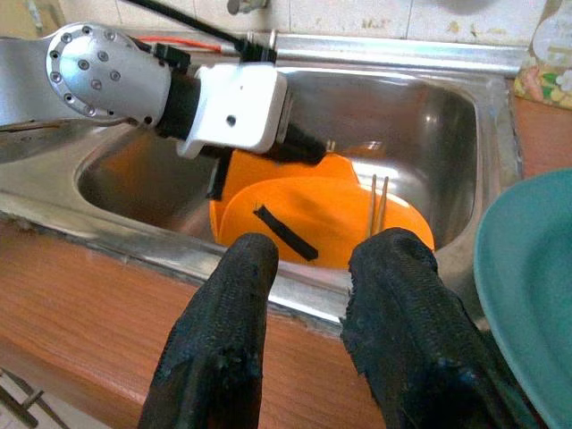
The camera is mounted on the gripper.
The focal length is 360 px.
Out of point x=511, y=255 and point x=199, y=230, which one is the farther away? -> point x=199, y=230
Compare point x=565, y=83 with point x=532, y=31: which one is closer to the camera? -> point x=565, y=83
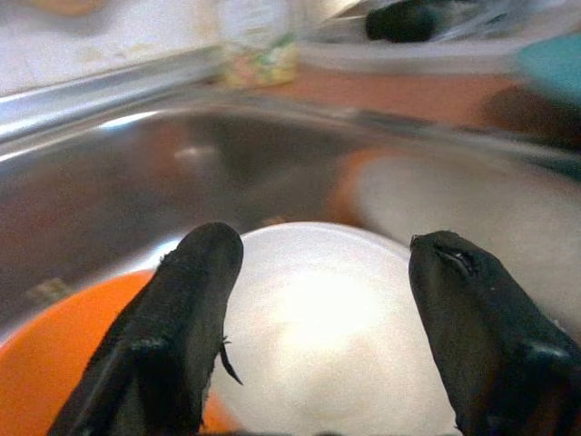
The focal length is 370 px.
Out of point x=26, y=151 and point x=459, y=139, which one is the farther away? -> point x=26, y=151
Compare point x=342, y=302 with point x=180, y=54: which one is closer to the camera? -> point x=342, y=302
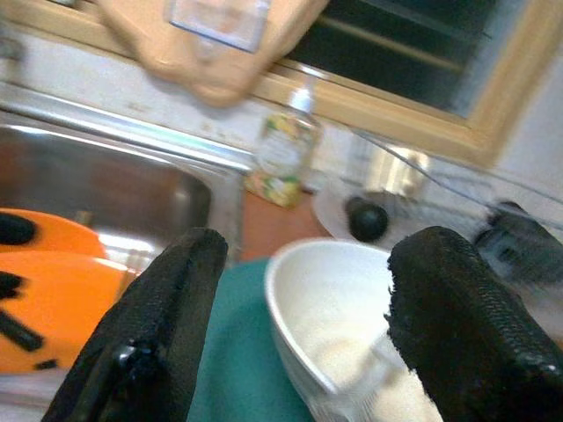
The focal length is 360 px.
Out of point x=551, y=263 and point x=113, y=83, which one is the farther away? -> point x=113, y=83
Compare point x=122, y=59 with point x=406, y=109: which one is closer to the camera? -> point x=122, y=59
